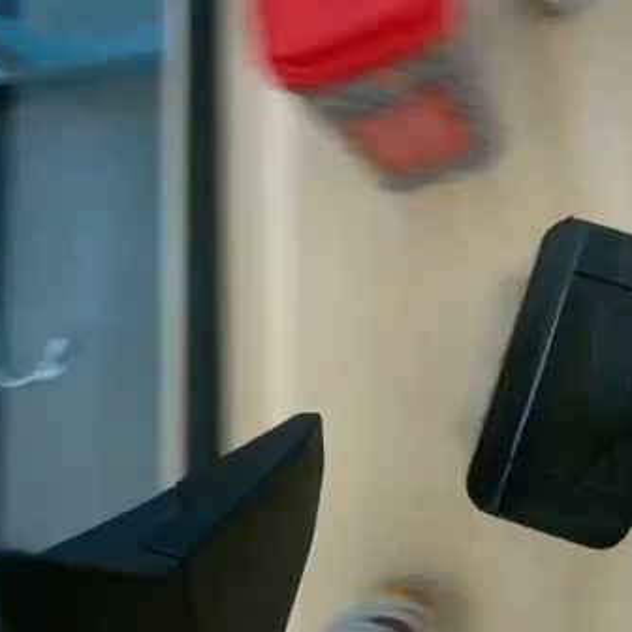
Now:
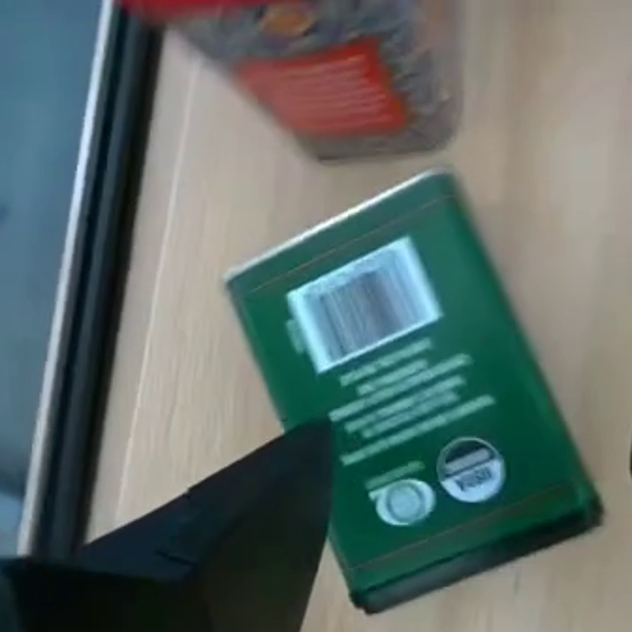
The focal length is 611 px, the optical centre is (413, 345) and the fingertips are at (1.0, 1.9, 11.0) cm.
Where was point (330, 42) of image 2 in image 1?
[413, 91]
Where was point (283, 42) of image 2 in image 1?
[384, 96]
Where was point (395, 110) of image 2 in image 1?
[461, 138]
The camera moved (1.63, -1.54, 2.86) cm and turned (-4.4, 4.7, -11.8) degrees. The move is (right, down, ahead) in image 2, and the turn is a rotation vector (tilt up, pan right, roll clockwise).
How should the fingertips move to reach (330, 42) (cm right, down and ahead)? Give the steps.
In image 1: (413, 91)
Lens distortion: small
Corrected for the turn = (413, 91) rotated by (4.4, -4.7, 11.8) degrees = (421, 35)
Parallax in x = 421 - 330 = 91 px
Pixels from centre = 421 - 413 = 8 px
Depth = (focal length × move right - pixels from centre × move ahead) / parallax = (611 × 1.63 - 8 × 2.86) / 91 = (995.93 - 22.88) / 91 = 973.05 / 91 = 10.7 cm
Right of the camera = (x - centre x) × depth / focal length = (330 - 413) × 10.7 / 611 = -1.5 cm
Down from the camera = (y - centre y) × depth / focal length = (42 - 345) × 10.7 / 611 = -5.3 cm
From the fingertips = (right, down, depth) - fingertips = (-1.5, -5.3, 10.7) - (1.0, 1.9, 11.0) = (-2.5, -7.2, -0.3) cm
Between the fingers? no
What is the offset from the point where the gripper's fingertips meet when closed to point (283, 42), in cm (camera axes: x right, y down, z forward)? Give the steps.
In image 1: (384, 96)
Lens distortion: small
Corrected for the turn = (384, 96) rotated by (4.4, -4.7, 11.8) degrees = (391, 33)
Parallax in x = 391 - 283 = 108 px
Pixels from centre = 391 - 413 = -22 px
Depth = (focal length × move right - pixels from centre × move ahead) / parallax = (611 × 1.63 - (-22) × 2.86) / 108 = (995.93 - (-62.92)) / 108 = 1058.85 / 108 = 9.8 cm
Right of the camera = (x - centre x) × depth / focal length = (283 - 413) × 9.8 / 611 = -2.1 cm
Down from the camera = (y - centre y) × depth / focal length = (42 - 345) × 9.8 / 611 = -4.9 cm
From the fingertips = (right, down, depth) - fingertips = (-2.1, -4.9, 9.8) - (1.0, 1.9, 11.0) = (-3.1, -6.8, -1.2) cm
Between the fingers? no
